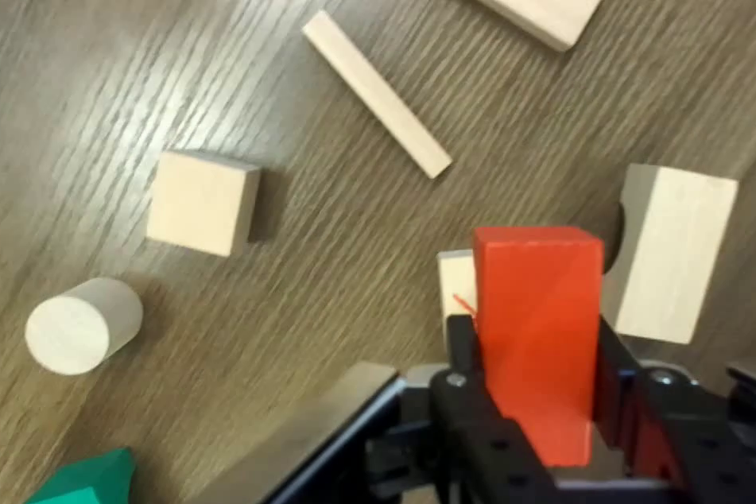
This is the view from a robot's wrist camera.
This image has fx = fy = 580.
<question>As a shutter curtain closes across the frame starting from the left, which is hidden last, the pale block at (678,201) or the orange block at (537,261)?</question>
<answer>the pale block</answer>
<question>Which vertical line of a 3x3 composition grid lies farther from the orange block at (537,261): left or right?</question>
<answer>left</answer>
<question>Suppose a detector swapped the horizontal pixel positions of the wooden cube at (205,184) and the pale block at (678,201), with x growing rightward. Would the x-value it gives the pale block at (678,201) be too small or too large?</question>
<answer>too small</answer>
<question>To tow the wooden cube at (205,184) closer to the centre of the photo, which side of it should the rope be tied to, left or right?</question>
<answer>right</answer>
